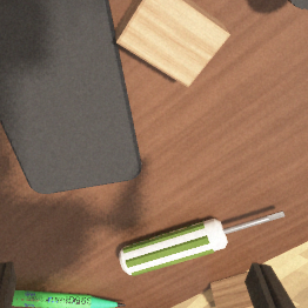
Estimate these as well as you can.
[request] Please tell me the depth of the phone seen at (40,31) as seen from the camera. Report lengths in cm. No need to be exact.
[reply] Somewhere near 18 cm.
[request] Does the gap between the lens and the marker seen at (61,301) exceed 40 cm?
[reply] no
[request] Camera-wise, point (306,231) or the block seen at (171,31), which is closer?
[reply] The block seen at (171,31) sits closer.
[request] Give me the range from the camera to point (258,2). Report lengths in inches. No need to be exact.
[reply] Somewhere near 8 in.
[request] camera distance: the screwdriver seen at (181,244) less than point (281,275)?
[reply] yes
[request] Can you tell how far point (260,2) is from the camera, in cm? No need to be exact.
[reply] That's 19 cm.
